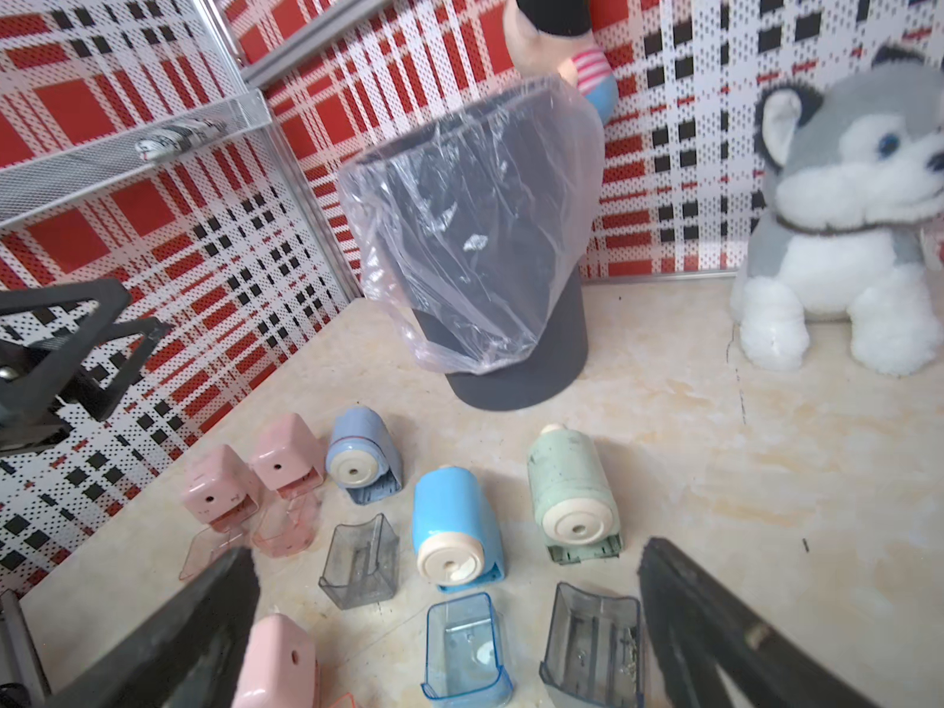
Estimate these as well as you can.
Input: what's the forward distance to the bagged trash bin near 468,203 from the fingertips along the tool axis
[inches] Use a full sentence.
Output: Along the tool axis, the bagged trash bin near 468,203 sits beyond the tool tip by 10.7 inches.
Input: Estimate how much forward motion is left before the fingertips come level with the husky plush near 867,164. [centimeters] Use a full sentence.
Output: The forward offset of the husky plush near 867,164 from the gripper's fingertips along the tool axis is 25.4 centimeters.
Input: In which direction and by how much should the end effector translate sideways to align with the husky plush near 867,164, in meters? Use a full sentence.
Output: Measured sideways from the fingers, the position of the husky plush near 867,164 is 0.306 meters right.
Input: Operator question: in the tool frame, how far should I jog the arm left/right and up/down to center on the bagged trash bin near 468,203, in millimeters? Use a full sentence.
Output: The sideways and vertical offset from the gripper's axis to the bagged trash bin near 468,203 is 17 millimeters right and 43 millimeters up.
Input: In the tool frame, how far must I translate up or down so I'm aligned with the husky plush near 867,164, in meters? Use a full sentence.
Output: The up/down move of the end effector in its own frame that lines it up with the husky plush near 867,164 is 0.071 meters up.
